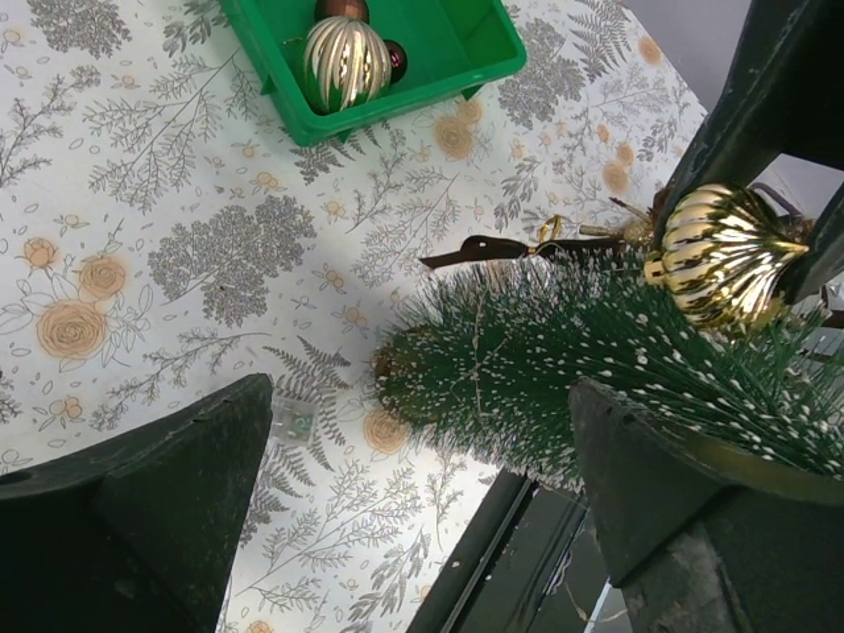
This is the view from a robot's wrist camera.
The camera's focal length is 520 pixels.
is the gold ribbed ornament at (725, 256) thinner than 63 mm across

yes

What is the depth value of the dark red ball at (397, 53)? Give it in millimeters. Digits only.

447

